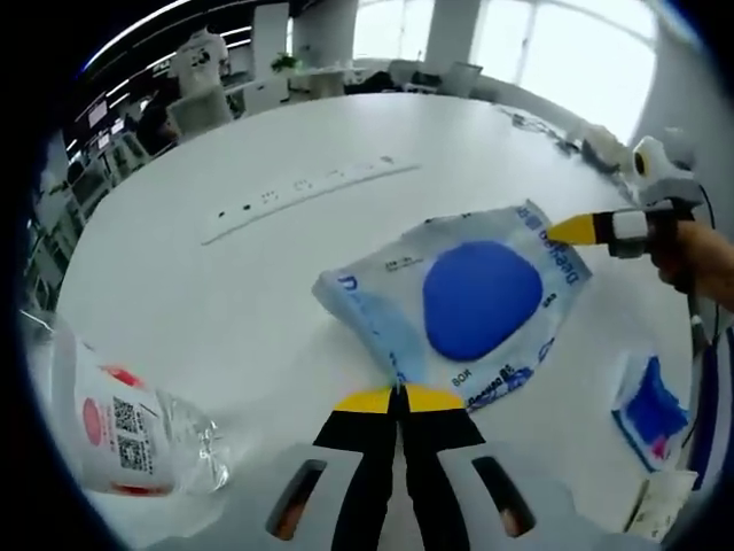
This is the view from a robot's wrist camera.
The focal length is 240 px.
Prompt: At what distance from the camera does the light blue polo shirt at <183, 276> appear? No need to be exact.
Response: No light blue polo shirt in this image.

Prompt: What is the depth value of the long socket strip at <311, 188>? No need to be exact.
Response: 26 cm.

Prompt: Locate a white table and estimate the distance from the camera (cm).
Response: <207, 299>, 16 cm

